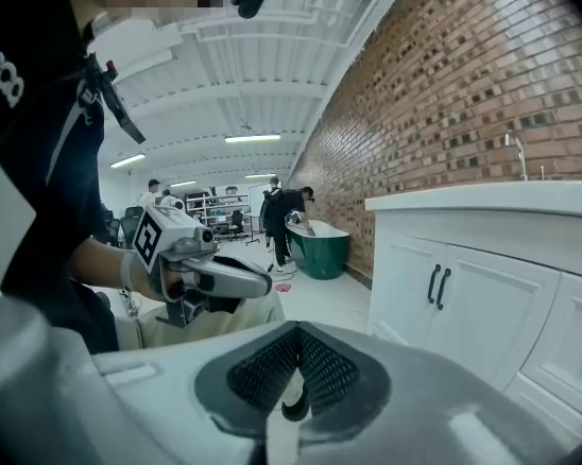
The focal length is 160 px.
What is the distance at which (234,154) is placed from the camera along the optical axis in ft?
16.17

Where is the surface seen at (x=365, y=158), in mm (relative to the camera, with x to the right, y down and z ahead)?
(724, -729, 1412)

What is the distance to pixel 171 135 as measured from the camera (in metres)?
3.10

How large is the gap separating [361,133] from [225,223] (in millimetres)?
5262

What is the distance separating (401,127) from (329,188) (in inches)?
60.81

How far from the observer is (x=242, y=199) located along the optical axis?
18.873ft

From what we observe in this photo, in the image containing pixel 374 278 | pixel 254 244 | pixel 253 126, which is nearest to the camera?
pixel 374 278

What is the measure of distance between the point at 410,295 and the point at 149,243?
2.288 ft

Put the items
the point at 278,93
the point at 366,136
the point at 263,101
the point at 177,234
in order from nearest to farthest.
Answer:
the point at 177,234, the point at 366,136, the point at 278,93, the point at 263,101

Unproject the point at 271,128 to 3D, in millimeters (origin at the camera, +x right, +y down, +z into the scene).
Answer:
(-500, -2571, 3624)

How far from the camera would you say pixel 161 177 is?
195.75 inches

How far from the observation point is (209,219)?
556.6 centimetres

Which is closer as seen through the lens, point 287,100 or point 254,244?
point 287,100

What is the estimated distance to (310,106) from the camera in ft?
9.04

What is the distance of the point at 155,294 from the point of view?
0.17 m

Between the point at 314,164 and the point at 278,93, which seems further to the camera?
the point at 314,164

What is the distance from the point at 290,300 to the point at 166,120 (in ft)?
13.40

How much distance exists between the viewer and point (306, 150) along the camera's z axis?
145.32 inches

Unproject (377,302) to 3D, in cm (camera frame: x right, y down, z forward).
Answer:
(40.7, 32.6, 65.9)

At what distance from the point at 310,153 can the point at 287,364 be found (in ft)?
12.29

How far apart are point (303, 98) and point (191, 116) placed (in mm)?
2234

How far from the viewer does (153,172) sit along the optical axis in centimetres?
470.2

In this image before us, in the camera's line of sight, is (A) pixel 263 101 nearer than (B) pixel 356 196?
No
